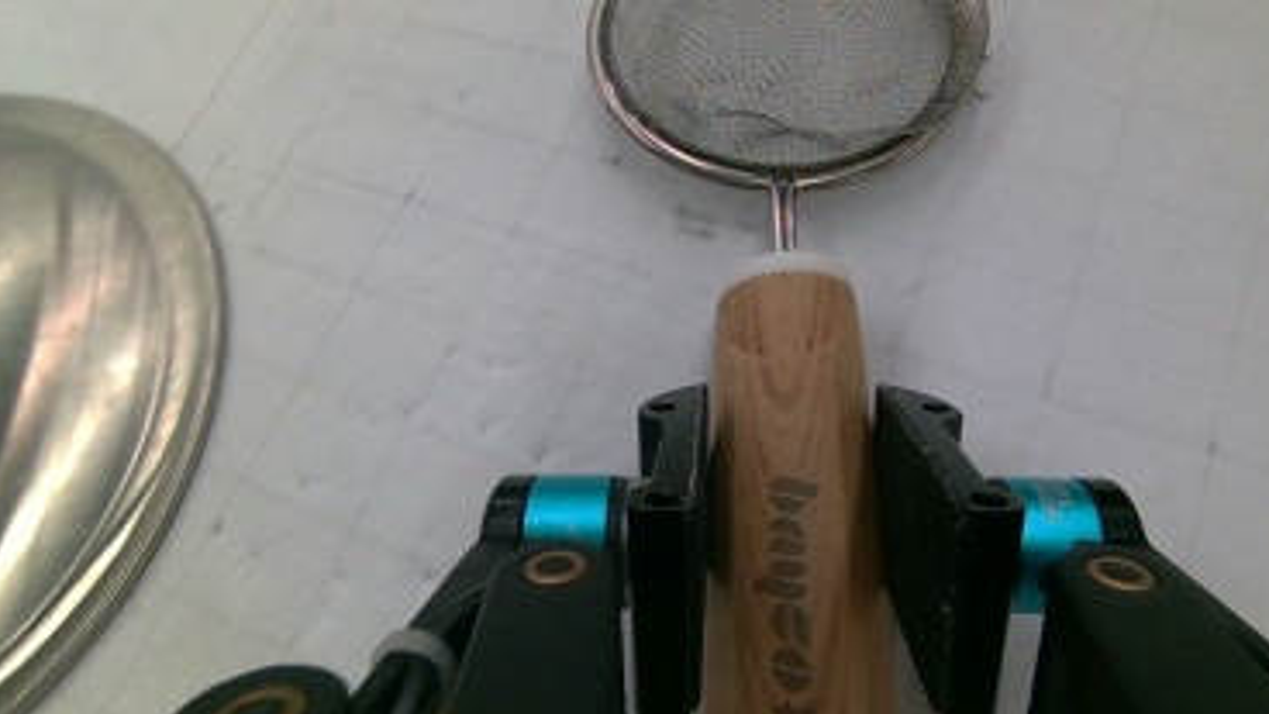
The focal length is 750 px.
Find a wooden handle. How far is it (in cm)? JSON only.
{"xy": [798, 663], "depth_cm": 7.7}
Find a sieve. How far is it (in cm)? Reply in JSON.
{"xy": [777, 94], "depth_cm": 12.9}
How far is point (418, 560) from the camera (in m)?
0.119
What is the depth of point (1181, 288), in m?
0.118
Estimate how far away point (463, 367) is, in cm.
13.0
